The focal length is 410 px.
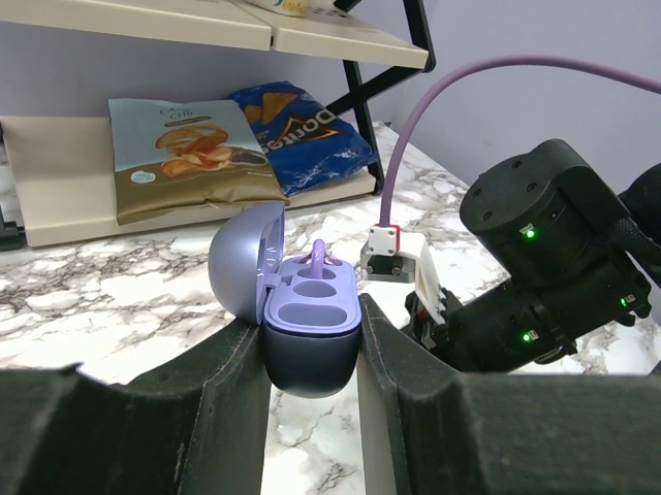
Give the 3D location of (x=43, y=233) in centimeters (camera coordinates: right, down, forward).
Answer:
(-28.5, -1.9, 39.4)

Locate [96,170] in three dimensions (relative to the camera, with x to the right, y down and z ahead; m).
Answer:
(-0.284, -0.098, 0.481)

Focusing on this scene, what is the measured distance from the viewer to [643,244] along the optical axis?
0.703 ft

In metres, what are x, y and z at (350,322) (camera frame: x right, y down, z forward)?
(0.005, 0.018, 0.107)

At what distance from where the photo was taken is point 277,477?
0.991 feet

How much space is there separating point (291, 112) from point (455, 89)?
0.407 metres

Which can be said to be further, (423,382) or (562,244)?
(562,244)

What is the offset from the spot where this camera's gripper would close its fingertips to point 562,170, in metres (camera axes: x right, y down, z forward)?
(0.122, -0.060, 0.054)

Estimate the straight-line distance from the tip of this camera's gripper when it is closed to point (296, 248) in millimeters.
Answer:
371

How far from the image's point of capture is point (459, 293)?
0.537m

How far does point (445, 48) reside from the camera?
2.782 ft

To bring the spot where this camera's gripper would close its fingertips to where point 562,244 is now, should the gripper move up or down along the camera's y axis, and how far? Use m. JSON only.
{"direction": "up", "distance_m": 0.023}

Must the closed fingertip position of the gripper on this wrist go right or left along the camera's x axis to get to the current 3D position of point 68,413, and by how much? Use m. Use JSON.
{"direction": "left", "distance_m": 0.018}

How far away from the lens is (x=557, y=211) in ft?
0.690

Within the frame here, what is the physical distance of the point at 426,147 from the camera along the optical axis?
0.940m

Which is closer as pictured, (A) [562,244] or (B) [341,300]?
(B) [341,300]

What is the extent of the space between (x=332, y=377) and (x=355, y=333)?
13 mm

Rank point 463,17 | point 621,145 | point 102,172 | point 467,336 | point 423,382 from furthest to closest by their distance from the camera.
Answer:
point 463,17, point 621,145, point 102,172, point 467,336, point 423,382

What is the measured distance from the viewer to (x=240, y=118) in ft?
1.953

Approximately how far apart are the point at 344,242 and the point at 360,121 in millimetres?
241

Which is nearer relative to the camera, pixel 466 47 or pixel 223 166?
pixel 223 166

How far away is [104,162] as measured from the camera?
49.7 centimetres

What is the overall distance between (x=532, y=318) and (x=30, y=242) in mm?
446

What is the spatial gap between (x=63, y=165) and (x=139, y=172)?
0.089 metres

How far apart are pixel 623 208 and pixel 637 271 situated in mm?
47

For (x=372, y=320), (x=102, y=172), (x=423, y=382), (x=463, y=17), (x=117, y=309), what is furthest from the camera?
(x=463, y=17)

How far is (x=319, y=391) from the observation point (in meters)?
0.109
